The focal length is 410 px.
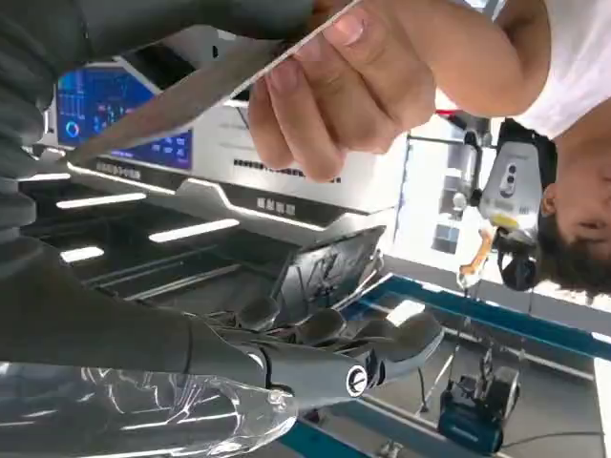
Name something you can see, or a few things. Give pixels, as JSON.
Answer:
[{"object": "thin card", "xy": [193, 91]}]

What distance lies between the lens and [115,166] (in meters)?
6.479

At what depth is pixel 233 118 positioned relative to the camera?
18.661ft

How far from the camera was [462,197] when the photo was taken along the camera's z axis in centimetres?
200.0

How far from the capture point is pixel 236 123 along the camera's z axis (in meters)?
5.688
